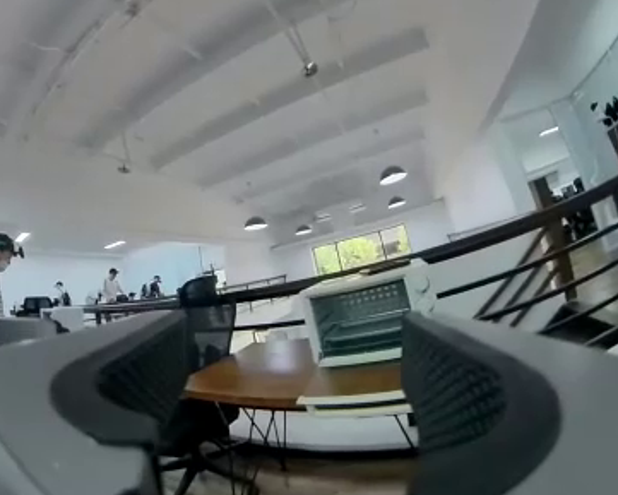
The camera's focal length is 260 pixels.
In camera coordinates, point (259,57) has a depth of 2.68 m.
Point (93,17) lies at roughly 1.28 m from the camera.
The camera is separated from point (219,399) by 0.80 m.
Of point (165,100) and point (204,4), nearest the camera position is point (204,4).
